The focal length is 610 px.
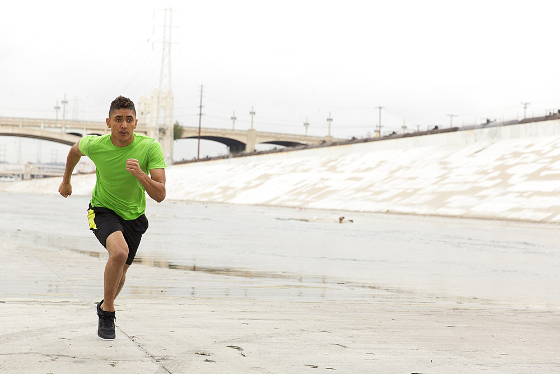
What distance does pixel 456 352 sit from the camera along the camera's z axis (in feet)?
15.4

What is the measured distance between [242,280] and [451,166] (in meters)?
42.4

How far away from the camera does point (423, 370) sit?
161 inches

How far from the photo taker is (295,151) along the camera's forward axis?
254 feet

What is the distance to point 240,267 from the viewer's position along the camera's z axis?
10.4 metres

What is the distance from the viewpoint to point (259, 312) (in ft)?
20.1

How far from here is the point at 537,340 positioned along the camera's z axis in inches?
209

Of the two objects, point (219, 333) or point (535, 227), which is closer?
point (219, 333)

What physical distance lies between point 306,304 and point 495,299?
2.74 m

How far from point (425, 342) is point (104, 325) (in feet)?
8.45

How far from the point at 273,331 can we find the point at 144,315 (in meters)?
1.25

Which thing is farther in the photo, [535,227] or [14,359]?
[535,227]

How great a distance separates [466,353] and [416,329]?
93cm

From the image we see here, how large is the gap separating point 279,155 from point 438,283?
232ft

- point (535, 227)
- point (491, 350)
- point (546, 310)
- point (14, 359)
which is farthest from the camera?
point (535, 227)

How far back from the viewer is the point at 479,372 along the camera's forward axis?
13.5 feet

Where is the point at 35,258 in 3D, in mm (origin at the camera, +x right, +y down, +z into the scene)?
(-4067, 1190, 10047)

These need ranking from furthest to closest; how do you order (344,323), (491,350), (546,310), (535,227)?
(535,227) → (546,310) → (344,323) → (491,350)

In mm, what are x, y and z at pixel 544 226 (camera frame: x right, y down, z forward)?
(11914, 1790, 27250)

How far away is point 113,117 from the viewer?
15.6ft

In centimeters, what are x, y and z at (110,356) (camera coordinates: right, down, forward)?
(-113, 113, 405)

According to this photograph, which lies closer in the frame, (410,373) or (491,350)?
(410,373)

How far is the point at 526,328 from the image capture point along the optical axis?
19.3 feet
